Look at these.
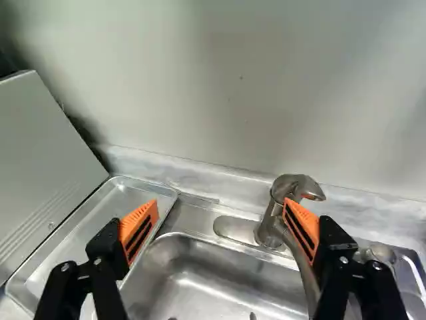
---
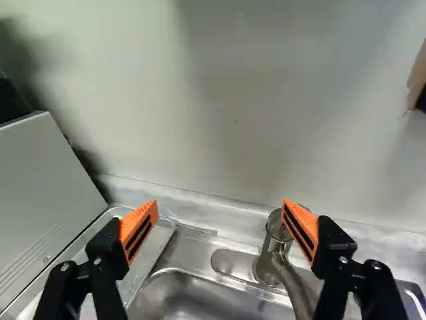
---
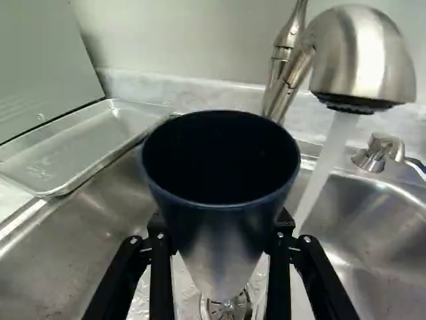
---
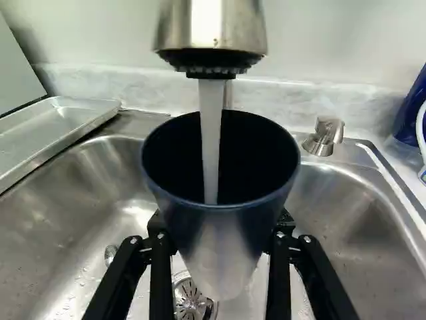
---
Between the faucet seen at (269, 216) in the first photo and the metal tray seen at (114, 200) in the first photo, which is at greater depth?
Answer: metal tray
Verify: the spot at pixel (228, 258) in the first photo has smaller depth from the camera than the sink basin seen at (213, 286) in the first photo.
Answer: Yes.
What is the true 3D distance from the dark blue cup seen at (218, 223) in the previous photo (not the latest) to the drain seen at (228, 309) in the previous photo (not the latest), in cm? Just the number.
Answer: 33.5
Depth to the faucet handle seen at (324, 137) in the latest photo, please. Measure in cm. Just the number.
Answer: 25.6
